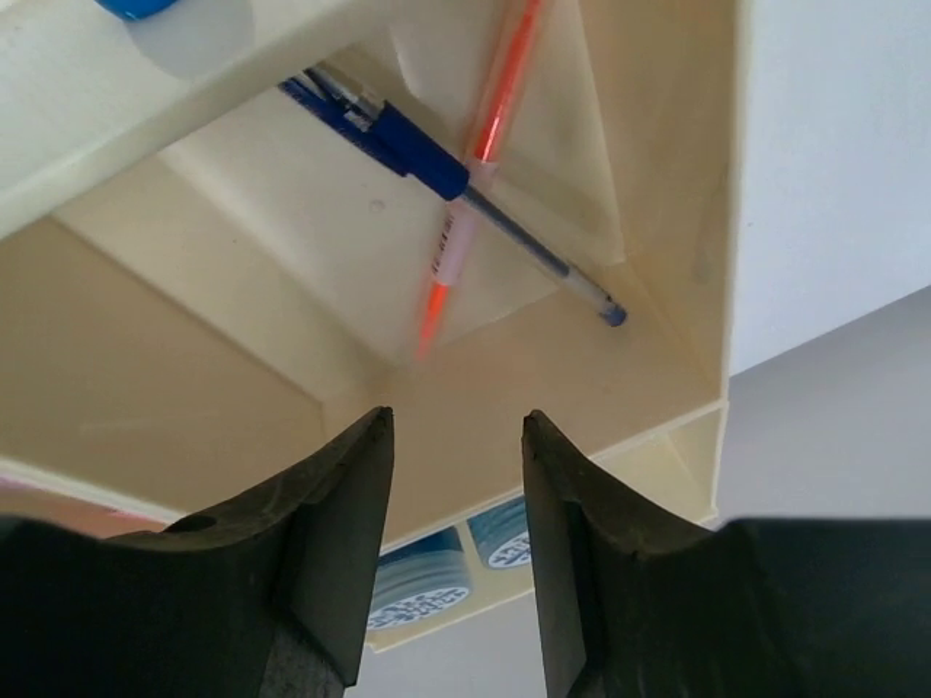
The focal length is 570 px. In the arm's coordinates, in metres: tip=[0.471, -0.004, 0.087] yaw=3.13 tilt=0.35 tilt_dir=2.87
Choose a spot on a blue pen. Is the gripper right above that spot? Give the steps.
Blue pen: at (370, 122)
Spot straight below the gripper: (394, 247)
Gap right in the image ≈ -0.001 m
Gap up in the image ≈ 0.047 m
Image right, in the arm's axes = (cos(yaw), sin(yaw)) = (cos(3.13), sin(3.13)) = (-1.000, 0.012)
Image up, in the arm's axes = (-sin(yaw), cos(yaw)) = (-0.012, -1.000)
Move = gap right · image right + gap up · image up = -0.001 · (-1.000, 0.012) + 0.047 · (-0.012, -1.000) = (0.000, -0.047) m
Goal = tip + move = (0.471, -0.004) + (0.000, -0.047) = (0.471, -0.051) m
Length of the move = √(0.000² + (-0.047)²) = 0.047 m
Lined up (within 0.02 m)? 0.047 ≥ 0.02, so no
